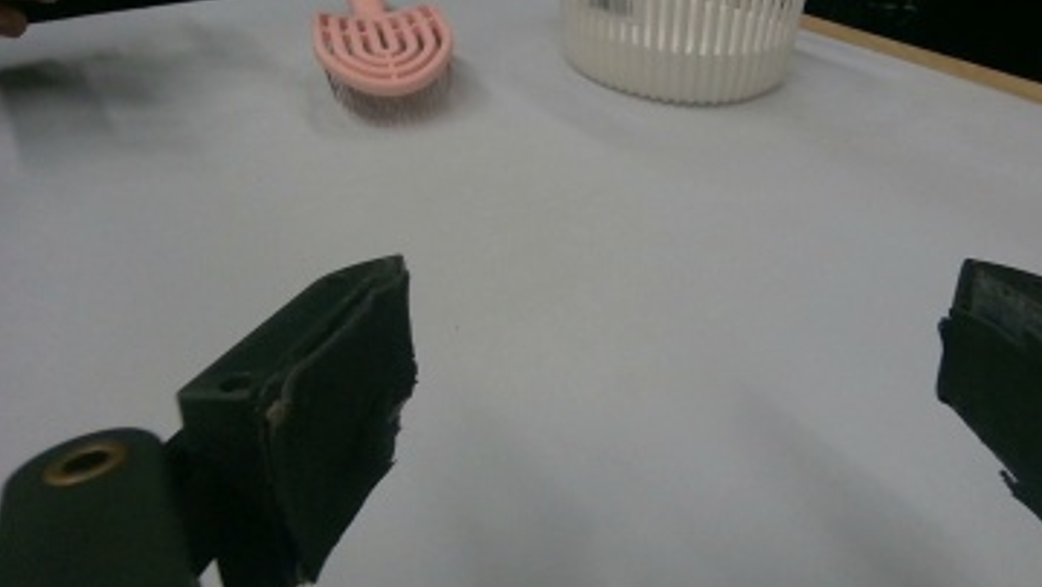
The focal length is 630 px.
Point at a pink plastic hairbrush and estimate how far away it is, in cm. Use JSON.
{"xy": [384, 47], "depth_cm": 34.5}
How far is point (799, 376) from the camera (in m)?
0.21
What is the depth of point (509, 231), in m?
0.27
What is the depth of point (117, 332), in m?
0.21
